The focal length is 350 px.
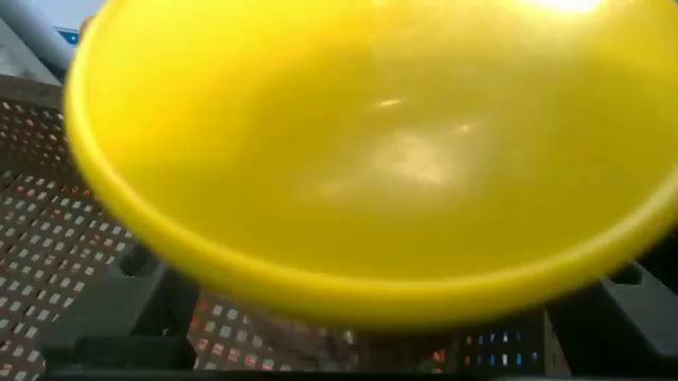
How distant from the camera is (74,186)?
11.10 inches

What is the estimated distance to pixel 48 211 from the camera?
273 mm

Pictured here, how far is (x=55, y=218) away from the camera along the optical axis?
0.270m

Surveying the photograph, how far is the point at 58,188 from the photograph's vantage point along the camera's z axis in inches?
11.18

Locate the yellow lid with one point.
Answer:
(370, 148)
